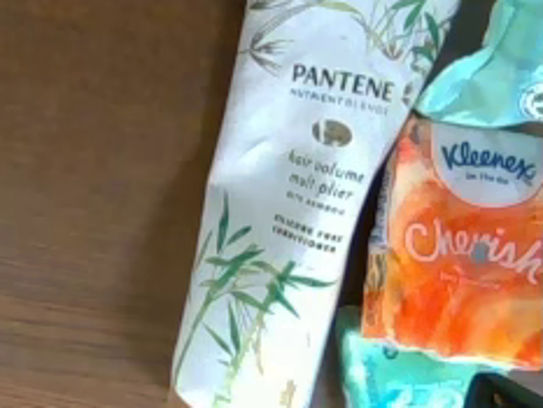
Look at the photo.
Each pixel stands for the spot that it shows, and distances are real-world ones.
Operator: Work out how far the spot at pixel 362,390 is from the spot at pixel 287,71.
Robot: 118 millimeters.
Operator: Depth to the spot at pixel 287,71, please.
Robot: 247 millimeters.
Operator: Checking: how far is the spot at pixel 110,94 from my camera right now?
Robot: 270 millimeters.
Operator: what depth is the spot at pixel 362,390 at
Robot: 287 millimeters.
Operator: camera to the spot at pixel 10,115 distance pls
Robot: 268 millimeters.
